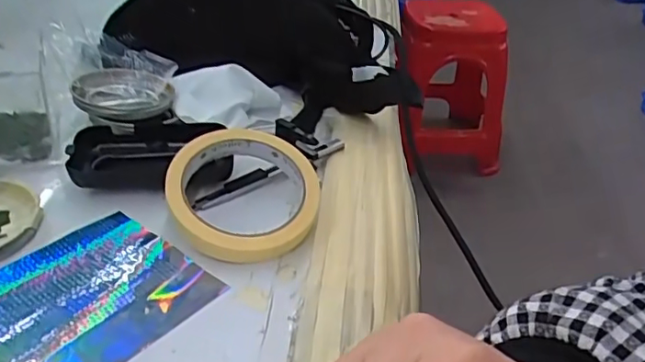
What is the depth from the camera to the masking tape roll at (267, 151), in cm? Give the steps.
Edge pixels: (164, 193), (320, 193)
Real size parallel to the image plane ~ 10.2 cm
Size in pixels = 320 - 164 = 156 px
Focal length ~ 580 px
Distance = focal length * real size / size in pixels = 580 * 10.2 / 156 = 37.9 cm
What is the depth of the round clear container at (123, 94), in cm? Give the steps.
Edge pixels: (70, 90), (174, 98)
Real size parallel to the image plane ~ 8.5 cm
Size in pixels = sqrt((174 - 70)**2 + (98 - 90)**2) = 104 px
Distance = focal length * real size / size in pixels = 580 * 8.5 / 104 = 47.4 cm
